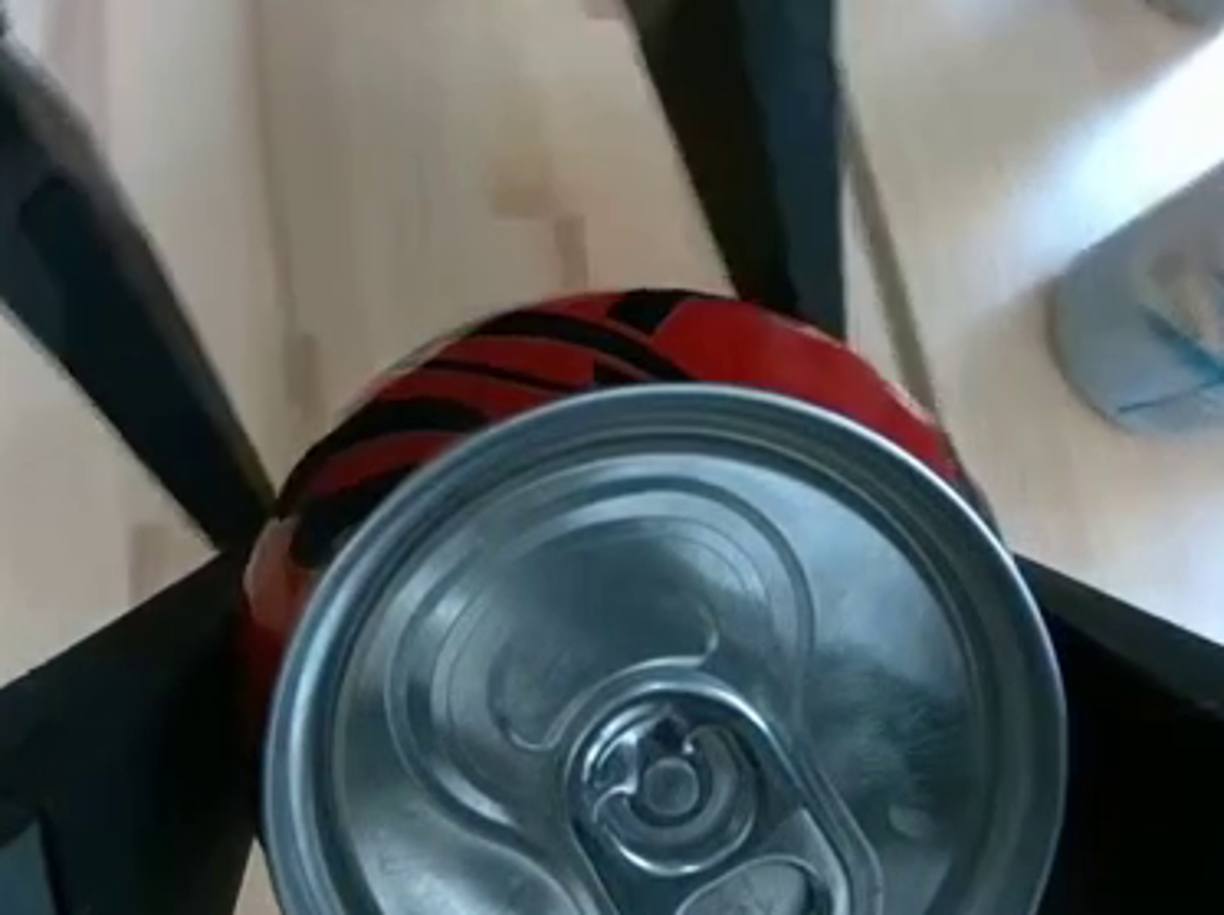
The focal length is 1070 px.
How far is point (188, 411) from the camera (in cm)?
11.3
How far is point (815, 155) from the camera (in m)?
0.12
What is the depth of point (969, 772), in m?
0.07
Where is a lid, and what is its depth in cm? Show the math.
Location: (667, 746)
Endpoints: (280, 696), (1058, 696)
Apparent size = 1058 - 280 = 778 px
Actual size ≈ 5.4 cm
Distance = focal length × actual size / apparent size = 1070 × 5.4 / 778 = 7.4 cm
